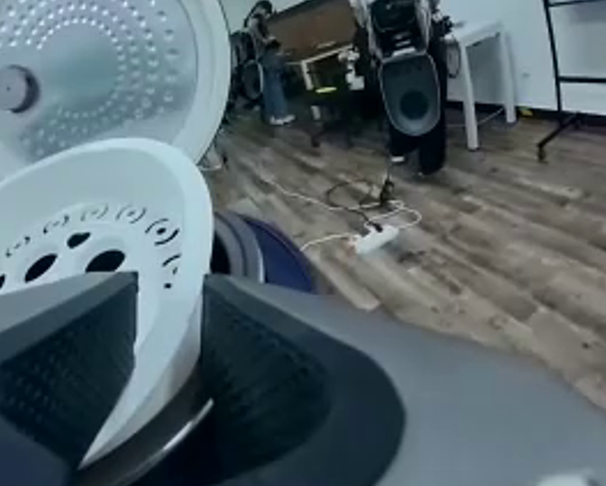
How far does the camera sit from the tray near (63, 213)? (in m)
Around 0.16 meters

How far does the spot at (457, 139) lie from the point of view of this shot? (in m)
Around 2.47 meters

The spot at (369, 169) and the tray near (63, 213): distance? (in m)
Around 2.40 meters

How far is it from the spot at (104, 97) over to the spot at (457, 139)? (in m)
Around 2.63 meters

Let me know whether the spot at (369, 169) is farther from the camera than 3 meters. Write 1 for yes and 0 for no.
0

Distance from camera to the spot at (284, 164): does it exceed 6.9 meters? Write 1 for yes and 0 for no.
0

